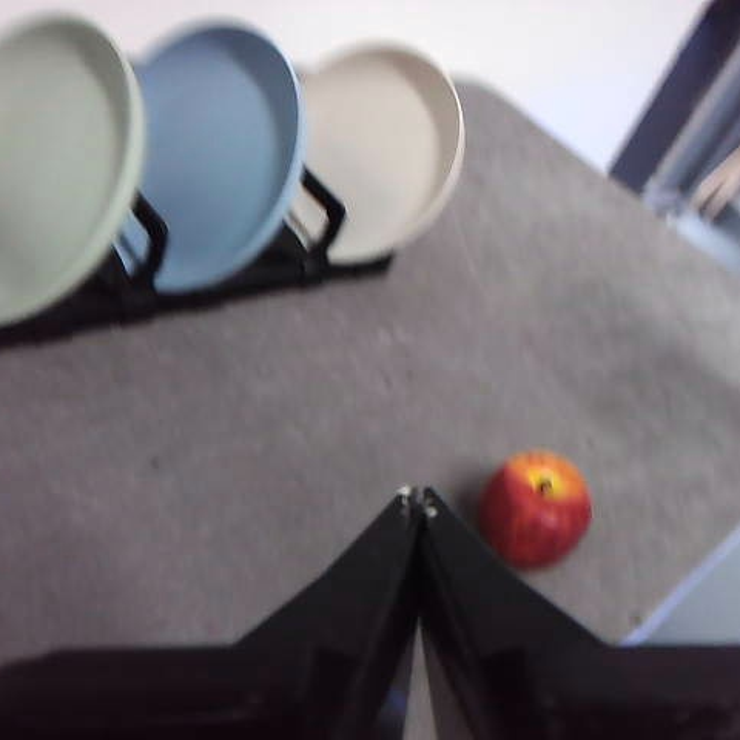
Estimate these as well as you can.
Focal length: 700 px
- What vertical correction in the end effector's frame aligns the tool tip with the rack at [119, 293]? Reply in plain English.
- The gripper should go 4.8 centimetres down.
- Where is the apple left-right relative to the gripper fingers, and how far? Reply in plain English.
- Just about 7.2 centimetres right.
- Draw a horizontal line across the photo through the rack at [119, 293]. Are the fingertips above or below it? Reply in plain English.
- The fingertips appear below the rack at [119, 293] in the photo.
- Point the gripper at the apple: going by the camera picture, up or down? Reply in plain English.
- Down, in the camera frame.
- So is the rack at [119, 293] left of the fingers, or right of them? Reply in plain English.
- Pretty sure it's left.
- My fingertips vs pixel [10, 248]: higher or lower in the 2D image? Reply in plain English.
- The fingertips are lower in the 2D image.
